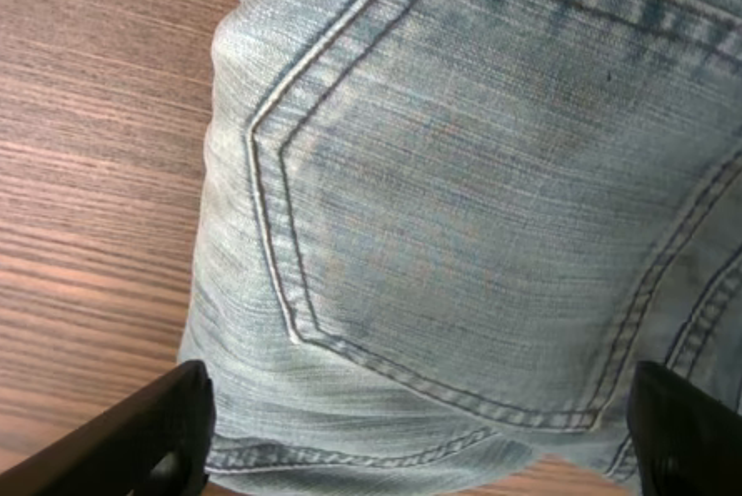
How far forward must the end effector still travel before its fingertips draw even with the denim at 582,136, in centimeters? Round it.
8
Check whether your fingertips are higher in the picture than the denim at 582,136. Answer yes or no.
no
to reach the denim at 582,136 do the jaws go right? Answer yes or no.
yes
